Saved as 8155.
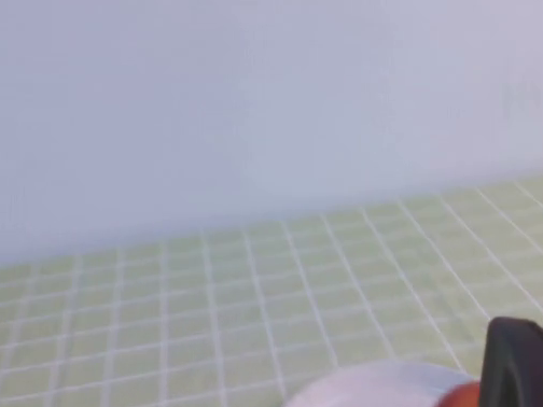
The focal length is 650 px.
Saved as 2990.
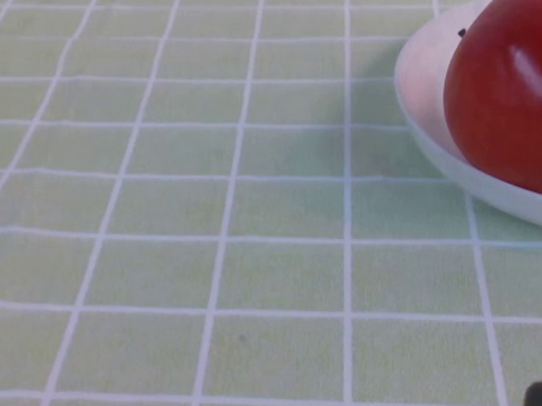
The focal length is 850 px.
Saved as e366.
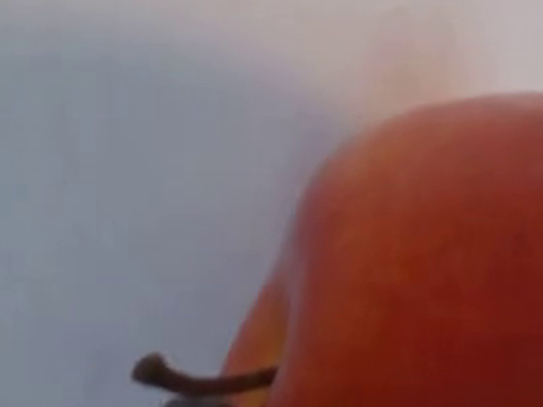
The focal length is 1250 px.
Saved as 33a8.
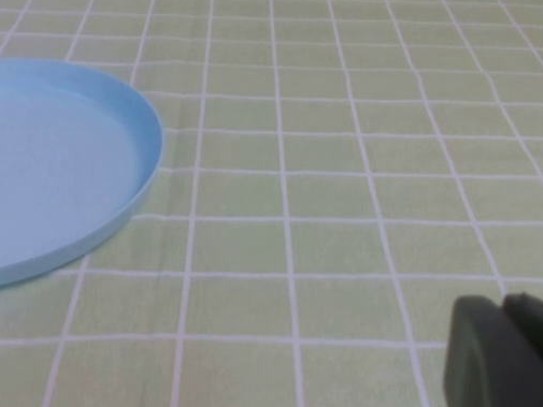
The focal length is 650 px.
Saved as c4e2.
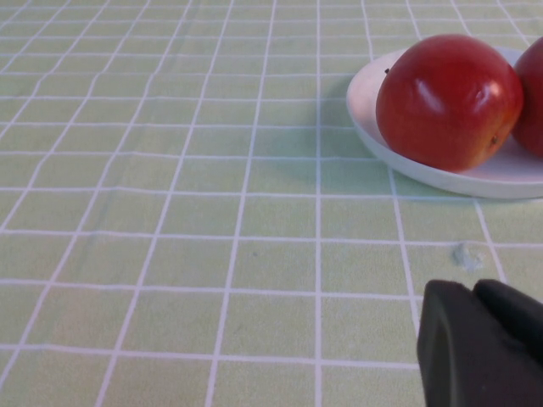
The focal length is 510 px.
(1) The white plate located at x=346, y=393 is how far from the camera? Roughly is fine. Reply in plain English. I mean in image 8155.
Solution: It's roughly 49 centimeters from the lens.
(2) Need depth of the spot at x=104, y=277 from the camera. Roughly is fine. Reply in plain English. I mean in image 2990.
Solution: The spot at x=104, y=277 sits about 32 centimeters away.
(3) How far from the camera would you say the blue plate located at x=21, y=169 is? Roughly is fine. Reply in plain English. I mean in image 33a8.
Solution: Close to 36 centimeters.
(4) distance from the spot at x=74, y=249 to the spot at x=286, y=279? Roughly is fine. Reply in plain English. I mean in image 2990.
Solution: I'd say 8 centimeters.
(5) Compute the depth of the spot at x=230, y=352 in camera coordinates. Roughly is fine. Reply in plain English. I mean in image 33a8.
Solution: I'd estimate 28 centimeters.
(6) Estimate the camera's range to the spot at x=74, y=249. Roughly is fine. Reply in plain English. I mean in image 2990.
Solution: I'd estimate 33 centimeters.
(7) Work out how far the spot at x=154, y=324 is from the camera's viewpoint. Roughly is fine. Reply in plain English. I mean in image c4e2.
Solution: Roughly 26 centimeters.
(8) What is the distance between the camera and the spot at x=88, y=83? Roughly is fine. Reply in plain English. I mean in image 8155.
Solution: Somewhere near 68 centimeters.
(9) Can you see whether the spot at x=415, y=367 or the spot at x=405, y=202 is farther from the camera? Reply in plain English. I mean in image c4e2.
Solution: The farther one is the spot at x=405, y=202.
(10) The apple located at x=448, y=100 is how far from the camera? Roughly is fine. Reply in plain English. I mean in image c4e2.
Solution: It's 29 centimeters away.
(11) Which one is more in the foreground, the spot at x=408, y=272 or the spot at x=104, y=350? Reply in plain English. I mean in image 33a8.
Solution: Pretty sure it's the spot at x=104, y=350.
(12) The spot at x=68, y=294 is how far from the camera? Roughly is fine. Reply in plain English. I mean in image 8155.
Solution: Close to 69 centimeters.
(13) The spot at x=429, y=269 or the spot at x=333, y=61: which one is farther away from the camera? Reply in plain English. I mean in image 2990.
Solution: The farther one is the spot at x=333, y=61.
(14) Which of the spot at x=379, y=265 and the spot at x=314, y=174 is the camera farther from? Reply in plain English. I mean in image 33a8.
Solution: The spot at x=314, y=174 lies farther out.
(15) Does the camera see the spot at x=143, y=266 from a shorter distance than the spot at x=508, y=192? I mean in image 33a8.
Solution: yes
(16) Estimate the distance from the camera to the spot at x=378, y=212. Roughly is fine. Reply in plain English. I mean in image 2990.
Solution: I'd estimate 34 centimeters.
